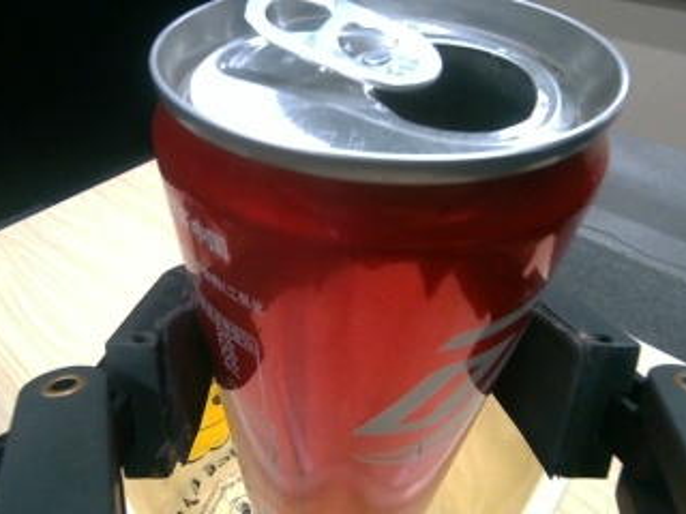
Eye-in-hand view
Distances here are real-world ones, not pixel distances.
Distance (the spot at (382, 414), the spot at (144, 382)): 3.6 cm
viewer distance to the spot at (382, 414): 6.9 cm
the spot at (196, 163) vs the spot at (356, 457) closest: The spot at (196, 163)
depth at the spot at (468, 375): 7.0 cm
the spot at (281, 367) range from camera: 6.5 cm
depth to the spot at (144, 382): 6.8 cm
